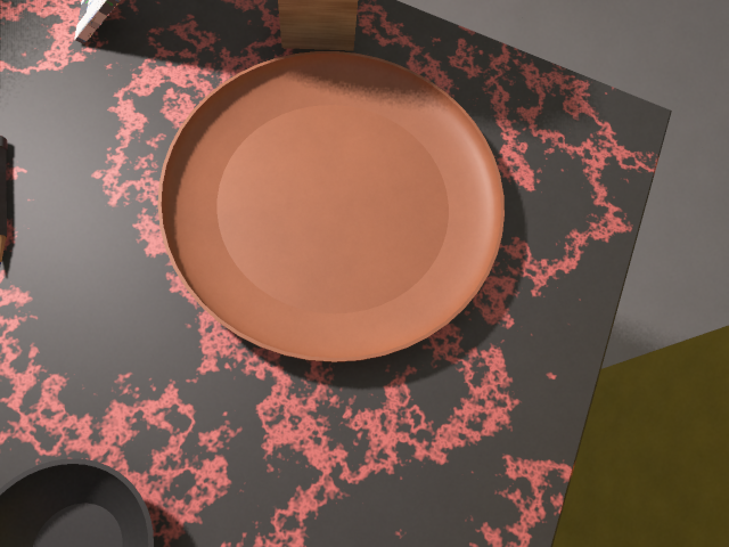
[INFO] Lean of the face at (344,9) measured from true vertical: 0 degrees
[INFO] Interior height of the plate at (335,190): 1.9 centimetres
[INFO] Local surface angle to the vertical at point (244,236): 90 degrees
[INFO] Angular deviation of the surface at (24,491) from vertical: 36 degrees
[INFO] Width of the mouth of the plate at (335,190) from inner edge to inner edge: 24.3 centimetres
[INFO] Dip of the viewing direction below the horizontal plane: 70 degrees
